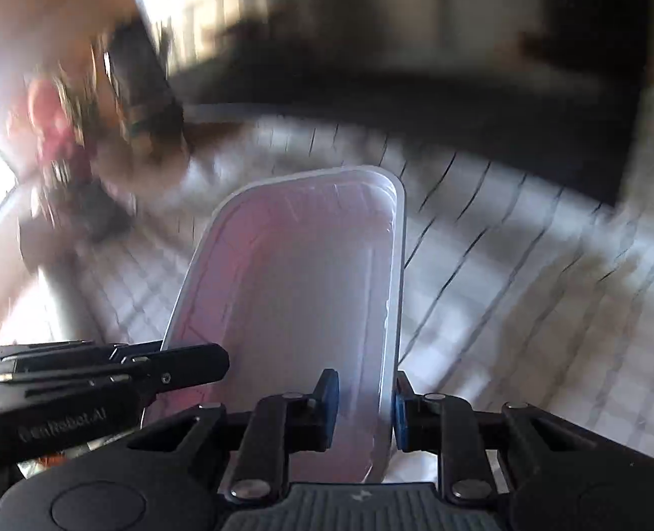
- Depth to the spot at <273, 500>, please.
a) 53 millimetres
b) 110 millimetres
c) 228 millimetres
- a)
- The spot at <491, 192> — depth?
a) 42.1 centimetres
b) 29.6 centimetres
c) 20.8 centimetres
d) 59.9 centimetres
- a)
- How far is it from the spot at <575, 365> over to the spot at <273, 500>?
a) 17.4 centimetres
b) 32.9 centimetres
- b)
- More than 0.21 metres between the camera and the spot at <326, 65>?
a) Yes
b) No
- a)
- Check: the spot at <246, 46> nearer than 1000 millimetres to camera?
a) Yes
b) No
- a)
